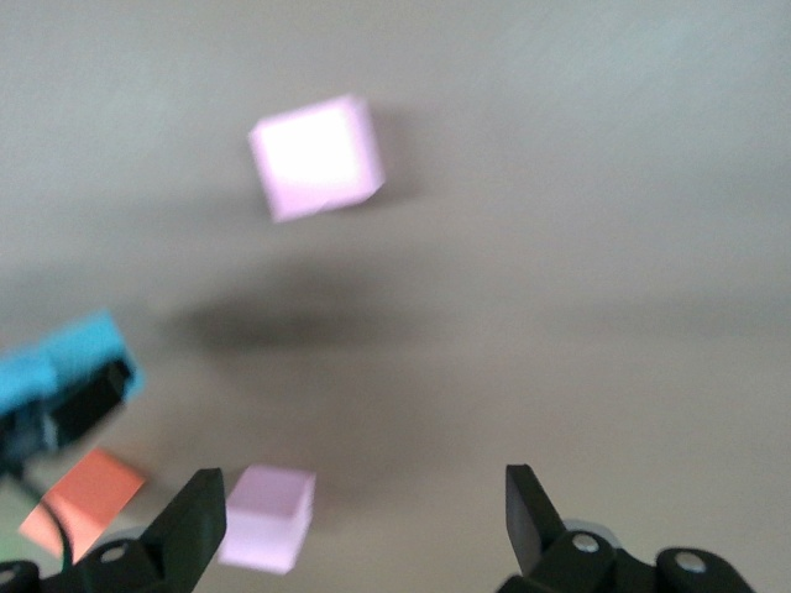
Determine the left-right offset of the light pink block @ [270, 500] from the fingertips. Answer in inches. 3.9 inches left
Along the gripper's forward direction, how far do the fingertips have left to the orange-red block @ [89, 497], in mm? 258 millimeters
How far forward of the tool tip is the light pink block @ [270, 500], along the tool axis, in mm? 241 millimeters
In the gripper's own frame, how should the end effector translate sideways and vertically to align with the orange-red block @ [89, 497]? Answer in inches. 10.7 inches left, then 6.1 inches down
